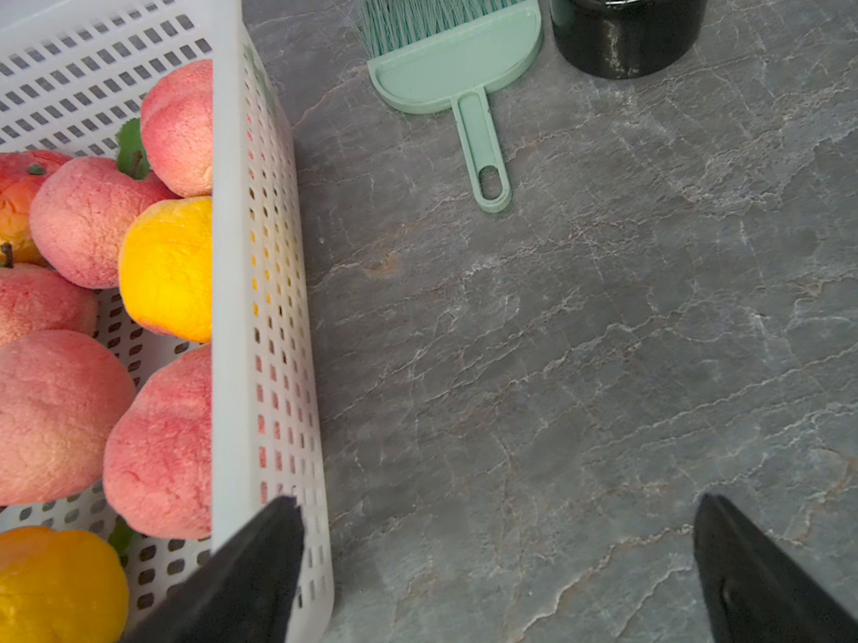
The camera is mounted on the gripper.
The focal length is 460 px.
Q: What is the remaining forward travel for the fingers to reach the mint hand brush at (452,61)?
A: 26.0 centimeters.
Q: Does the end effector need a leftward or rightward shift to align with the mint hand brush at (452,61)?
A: Left.
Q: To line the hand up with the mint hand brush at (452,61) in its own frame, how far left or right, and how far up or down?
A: 3.0 centimeters to the left; 6.6 centimeters up.
